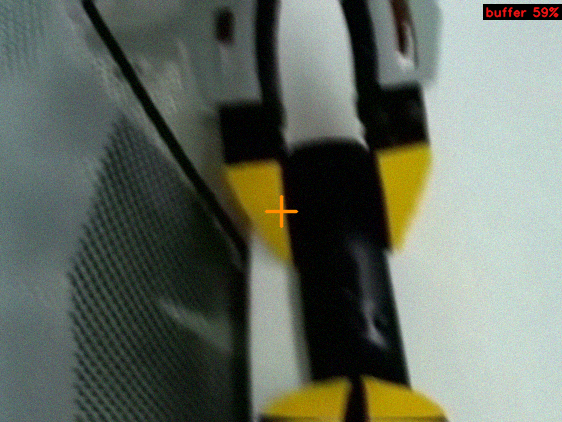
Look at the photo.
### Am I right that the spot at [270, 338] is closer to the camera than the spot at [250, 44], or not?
No.

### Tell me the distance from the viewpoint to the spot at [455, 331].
13.5 centimeters.

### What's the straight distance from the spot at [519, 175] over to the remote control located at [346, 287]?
11.3 centimeters.

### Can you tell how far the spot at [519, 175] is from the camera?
15.8 centimeters.

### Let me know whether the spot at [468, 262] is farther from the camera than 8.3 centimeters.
Yes.

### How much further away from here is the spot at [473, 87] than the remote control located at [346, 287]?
5.1 centimeters.

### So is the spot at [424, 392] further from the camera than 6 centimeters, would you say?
Yes.

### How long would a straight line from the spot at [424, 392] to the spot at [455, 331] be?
3.0 centimeters.

